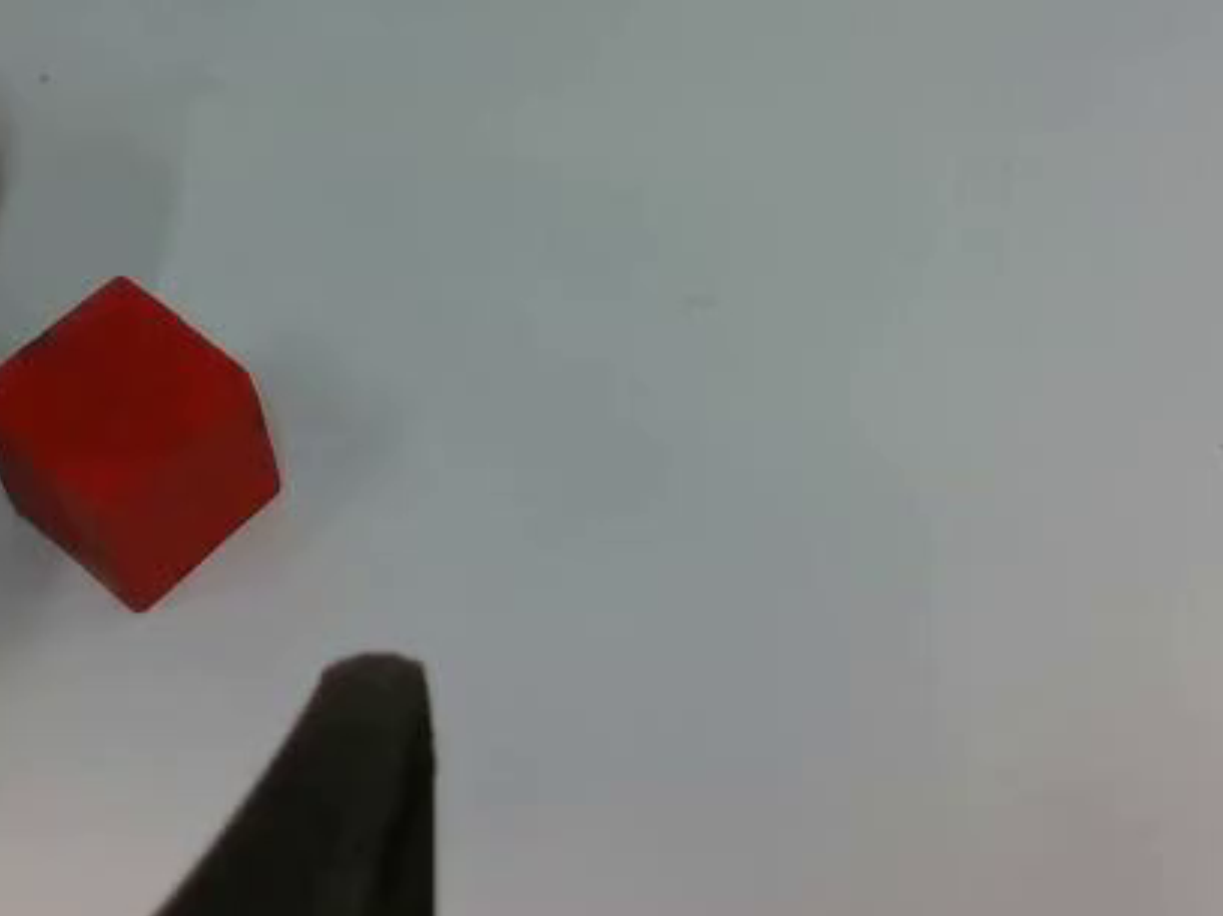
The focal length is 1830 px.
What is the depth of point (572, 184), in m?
0.523
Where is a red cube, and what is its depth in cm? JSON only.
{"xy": [124, 430], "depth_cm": 41.3}
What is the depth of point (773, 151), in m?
0.527
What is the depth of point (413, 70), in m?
0.556
